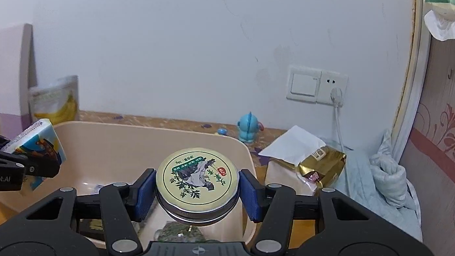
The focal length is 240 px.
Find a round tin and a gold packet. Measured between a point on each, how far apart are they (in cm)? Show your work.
Round tin: at (197, 180), depth ≈ 12.8 cm
Gold packet: at (321, 165), depth ≈ 37.0 cm
Offset across the image ≈ 21.4 cm
Depth offset = 37.0 − 12.8 = 24.2 cm
Total distance = √(offset across the image² + depth offset²) = √(21.4² + 24.2²) = 32.3 cm
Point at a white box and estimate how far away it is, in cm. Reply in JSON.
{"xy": [292, 147], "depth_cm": 41.6}
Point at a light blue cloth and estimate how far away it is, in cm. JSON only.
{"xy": [393, 180], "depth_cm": 40.7}
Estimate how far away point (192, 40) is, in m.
0.598
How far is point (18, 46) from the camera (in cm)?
59.8
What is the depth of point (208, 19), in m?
0.572
